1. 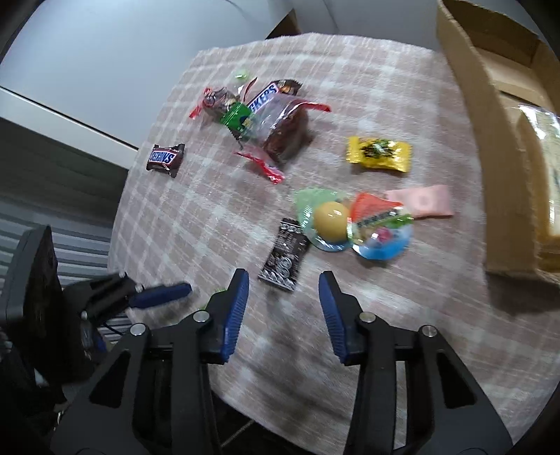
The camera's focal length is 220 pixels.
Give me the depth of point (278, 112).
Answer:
149 mm
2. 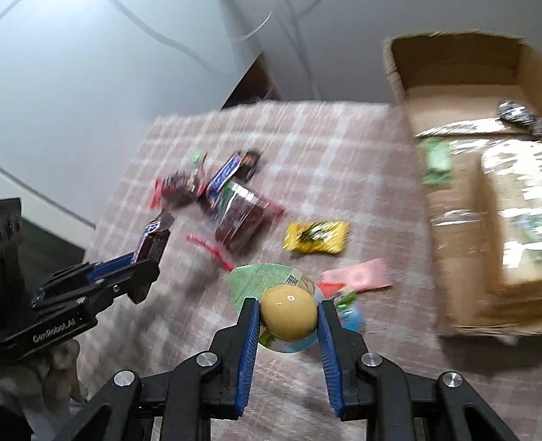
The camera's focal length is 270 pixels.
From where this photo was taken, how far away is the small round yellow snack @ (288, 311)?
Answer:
108 mm
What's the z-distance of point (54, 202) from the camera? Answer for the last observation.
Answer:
335 mm
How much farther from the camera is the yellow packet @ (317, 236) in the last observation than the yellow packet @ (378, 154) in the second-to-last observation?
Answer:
72 mm
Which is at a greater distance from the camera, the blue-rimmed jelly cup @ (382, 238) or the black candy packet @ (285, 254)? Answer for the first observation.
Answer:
the black candy packet
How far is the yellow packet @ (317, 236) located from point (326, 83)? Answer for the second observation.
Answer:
659 mm
